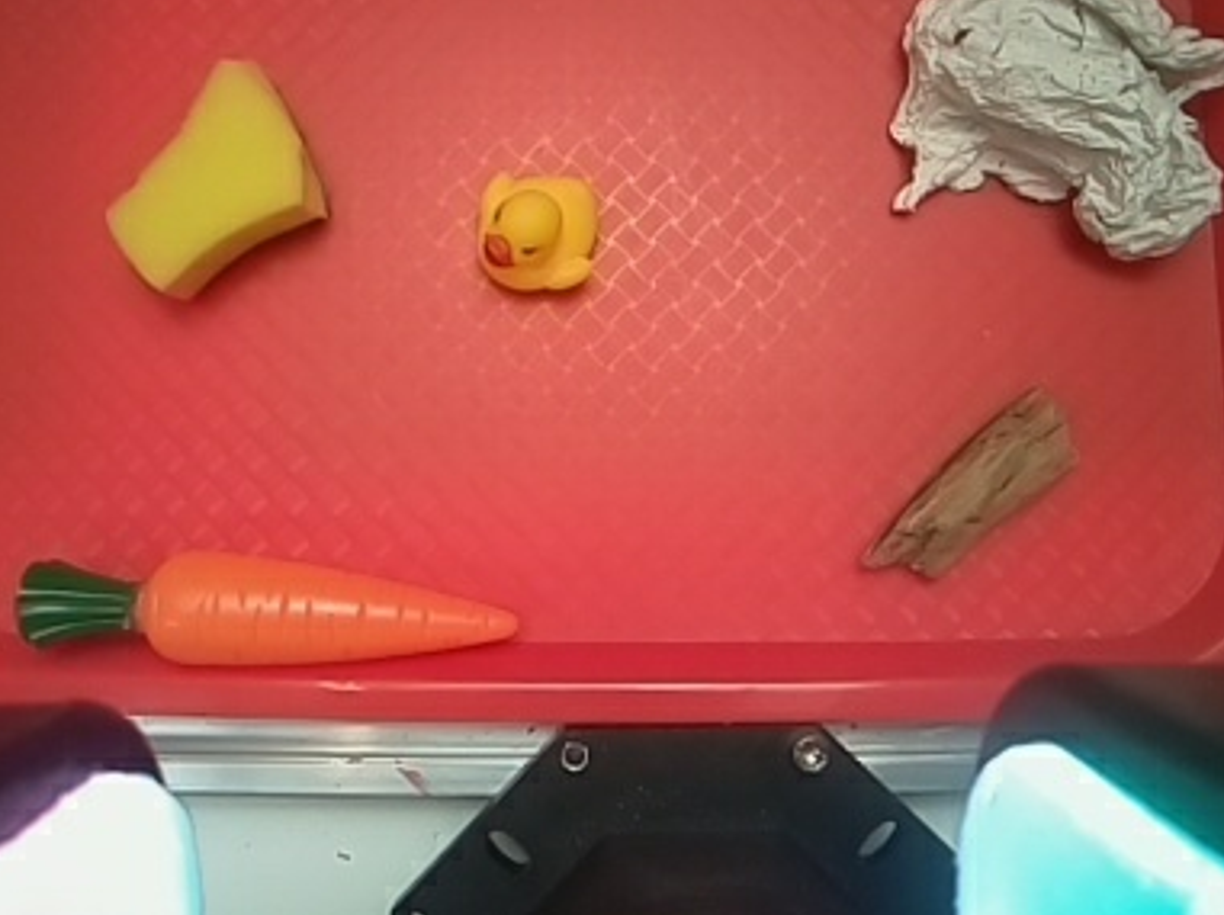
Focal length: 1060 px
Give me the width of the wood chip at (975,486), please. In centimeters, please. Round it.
2
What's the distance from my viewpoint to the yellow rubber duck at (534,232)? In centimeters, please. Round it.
28
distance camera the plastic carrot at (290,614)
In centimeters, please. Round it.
27
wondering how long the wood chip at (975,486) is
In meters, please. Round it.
0.06
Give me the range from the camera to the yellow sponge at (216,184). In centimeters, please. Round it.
28
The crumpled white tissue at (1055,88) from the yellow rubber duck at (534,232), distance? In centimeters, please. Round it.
14
